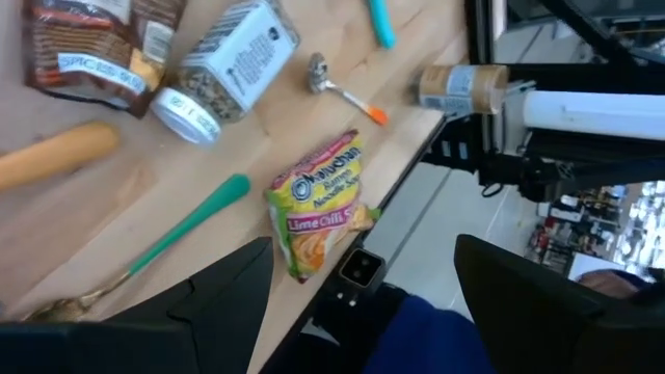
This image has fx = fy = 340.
Please report the up or down distance, in the wrist camera image, between the gripper's pointing line and the spice jar located at column 232, row 65. Tell me briefly.

Target offset 2.2in up.

The yellow ramen noodle packet: how far in front of the fingers, along the direction the hand points? Tell me briefly.

Around 7.1in forward.

Left or right: which way must the jaws travel to line up with the spice jar located at column 232, row 65? Tell me briefly.

Should be left.

Tool tip moves 2.4in along its heading. Still short of the spice jar located at column 232, row 65 afterwards? Answer yes or no.

yes

